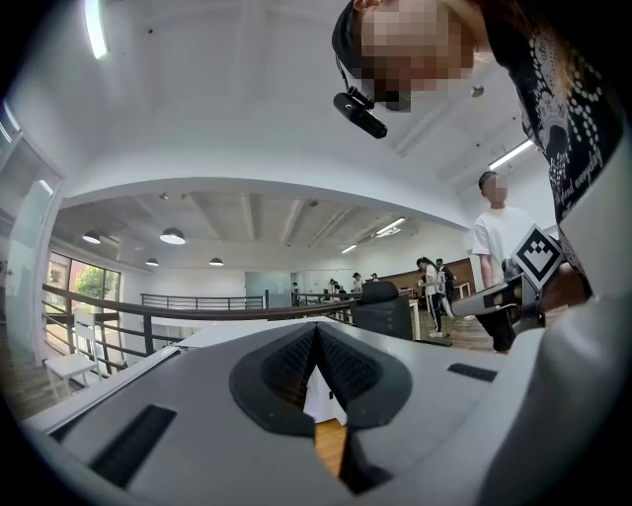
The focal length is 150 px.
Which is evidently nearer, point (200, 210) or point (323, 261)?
point (200, 210)

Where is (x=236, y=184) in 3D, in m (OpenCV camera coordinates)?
(-0.746, -0.639, 1.261)

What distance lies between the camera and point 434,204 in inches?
92.23

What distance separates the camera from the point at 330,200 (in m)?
1.69

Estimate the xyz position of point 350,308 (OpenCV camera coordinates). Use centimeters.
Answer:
(28.3, 46.3, 113.2)

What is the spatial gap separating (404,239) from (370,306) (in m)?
4.41

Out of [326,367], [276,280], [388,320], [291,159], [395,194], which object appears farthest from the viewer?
[276,280]

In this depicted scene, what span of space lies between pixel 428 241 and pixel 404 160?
9.220 feet

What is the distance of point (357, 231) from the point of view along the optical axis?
202.73 inches

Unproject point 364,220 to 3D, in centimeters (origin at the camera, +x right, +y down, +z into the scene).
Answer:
(164.0, -99.0, 467.8)

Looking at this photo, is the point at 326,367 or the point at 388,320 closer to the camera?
the point at 326,367

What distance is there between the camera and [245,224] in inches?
175.20

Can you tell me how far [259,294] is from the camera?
204.84 inches

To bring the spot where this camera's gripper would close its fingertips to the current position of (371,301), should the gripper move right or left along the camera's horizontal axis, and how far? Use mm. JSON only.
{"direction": "right", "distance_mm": 453}

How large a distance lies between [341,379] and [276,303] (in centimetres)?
584.5

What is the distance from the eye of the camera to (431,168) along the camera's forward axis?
104.60 inches

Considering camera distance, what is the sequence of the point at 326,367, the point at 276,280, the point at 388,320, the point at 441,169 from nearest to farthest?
the point at 326,367, the point at 388,320, the point at 441,169, the point at 276,280

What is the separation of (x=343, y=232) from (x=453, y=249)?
11.666ft

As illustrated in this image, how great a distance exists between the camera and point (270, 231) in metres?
5.13

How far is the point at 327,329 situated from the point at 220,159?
1750 mm

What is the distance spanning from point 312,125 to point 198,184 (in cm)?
174.0

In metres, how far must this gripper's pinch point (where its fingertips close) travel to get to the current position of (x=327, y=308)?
1.26

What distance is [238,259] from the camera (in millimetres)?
4886

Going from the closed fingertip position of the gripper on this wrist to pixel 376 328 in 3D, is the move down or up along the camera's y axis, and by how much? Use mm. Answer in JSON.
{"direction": "down", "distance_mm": 553}

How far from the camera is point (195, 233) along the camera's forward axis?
4129 millimetres

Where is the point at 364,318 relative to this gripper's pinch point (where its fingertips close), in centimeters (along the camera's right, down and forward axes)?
(38.2, 47.3, 95.9)

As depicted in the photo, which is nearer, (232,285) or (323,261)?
(232,285)
